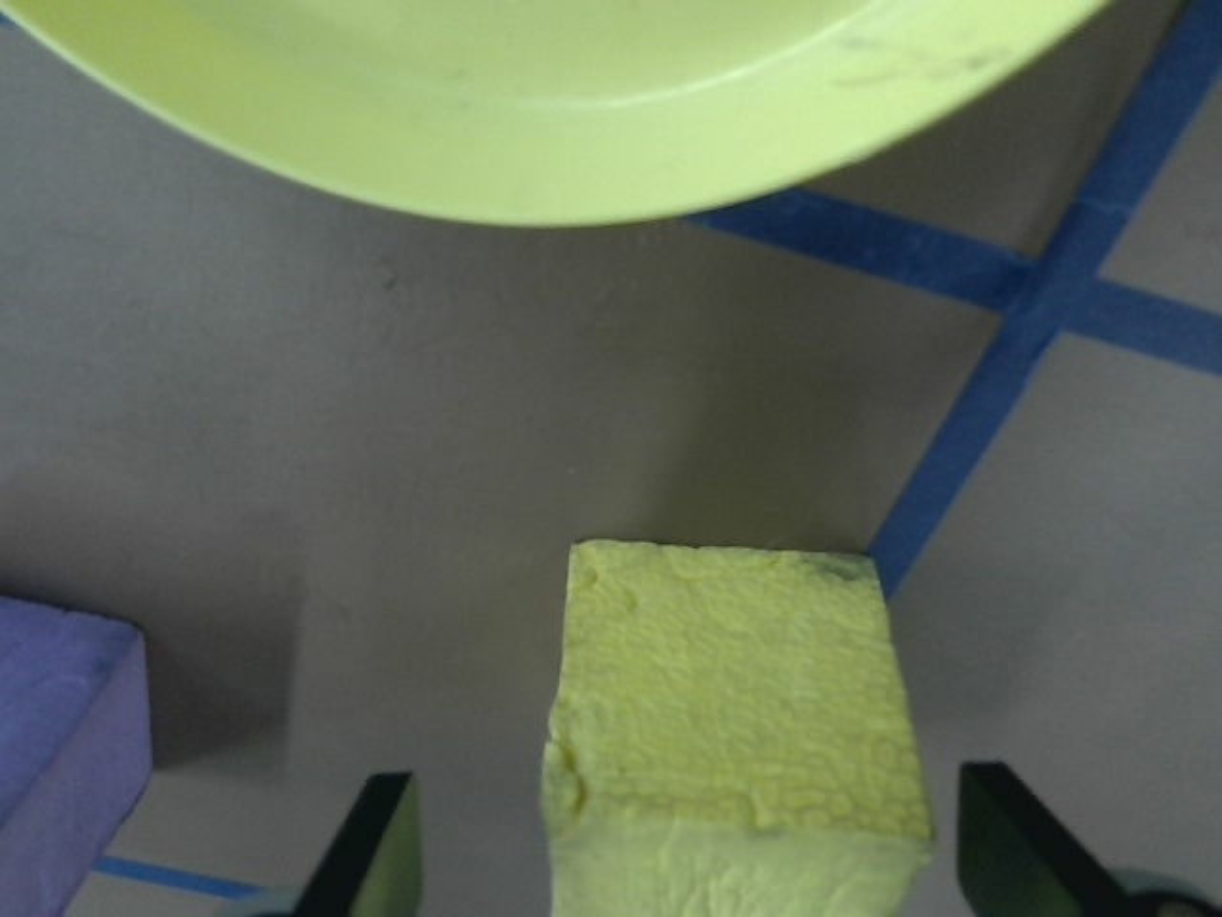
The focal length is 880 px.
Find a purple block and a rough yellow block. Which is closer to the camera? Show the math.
Purple block: pixel (73, 686), depth ≈ 18.1 cm
Rough yellow block: pixel (732, 768), depth ≈ 13.4 cm
Compare the depths: 13.4 < 18.1
Closer: rough yellow block
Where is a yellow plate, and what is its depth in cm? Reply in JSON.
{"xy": [537, 113], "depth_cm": 11.9}
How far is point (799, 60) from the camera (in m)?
0.114
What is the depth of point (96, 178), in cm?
13.8
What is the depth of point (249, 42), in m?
0.114
